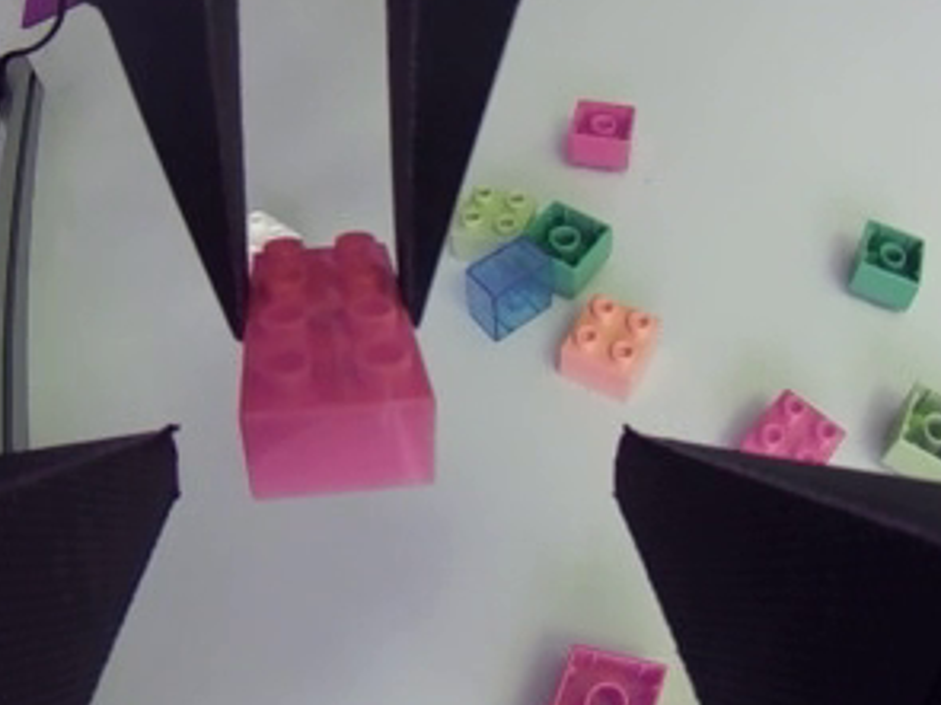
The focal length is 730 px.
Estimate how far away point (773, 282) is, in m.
0.302
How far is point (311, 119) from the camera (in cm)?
43.4
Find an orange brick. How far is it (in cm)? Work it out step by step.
Location: (614, 336)
Endpoints: (590, 387), (625, 309)
Size in pixels = sqrt((625 - 590)**2 + (387 - 309)**2) = 85 px
Physical size ~ 3.4 cm
Depth = focal length * physical size / size in pixels = 730 * 3.4 / 85 = 29.2 cm
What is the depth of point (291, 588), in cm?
24.6
